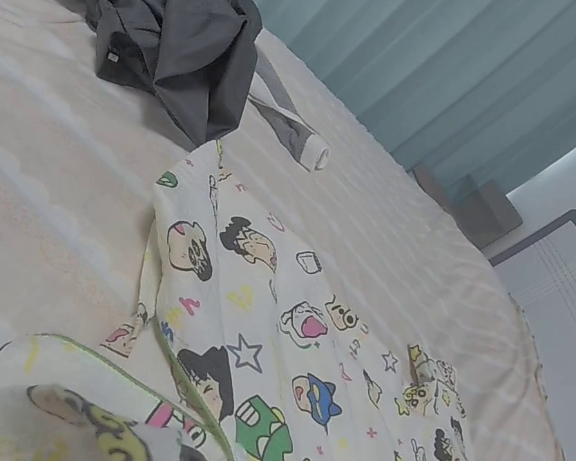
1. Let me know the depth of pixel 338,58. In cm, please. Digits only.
138
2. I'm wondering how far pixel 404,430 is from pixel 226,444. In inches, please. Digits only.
10
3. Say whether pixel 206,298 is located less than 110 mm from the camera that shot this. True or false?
false
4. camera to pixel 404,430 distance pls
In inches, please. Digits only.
13
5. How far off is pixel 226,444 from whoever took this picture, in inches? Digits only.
7
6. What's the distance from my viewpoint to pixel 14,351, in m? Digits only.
0.12
